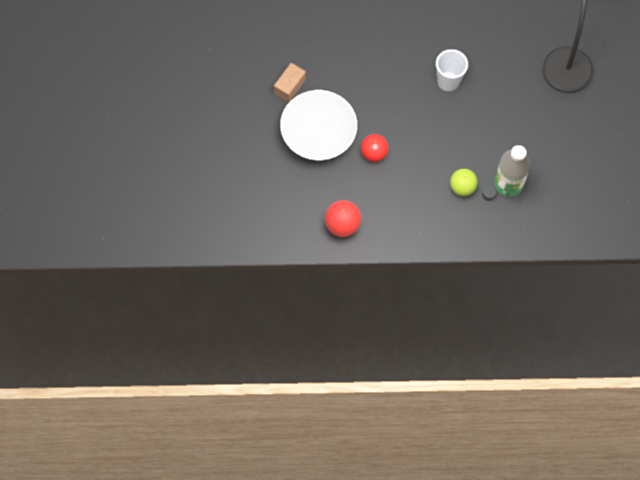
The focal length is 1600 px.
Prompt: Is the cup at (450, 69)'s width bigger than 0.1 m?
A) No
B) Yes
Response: A)

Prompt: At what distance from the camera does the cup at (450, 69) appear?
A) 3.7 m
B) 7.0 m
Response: A)

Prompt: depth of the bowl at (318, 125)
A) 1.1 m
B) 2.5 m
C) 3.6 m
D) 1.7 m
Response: C)

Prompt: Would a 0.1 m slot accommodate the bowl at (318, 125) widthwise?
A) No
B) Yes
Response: A)

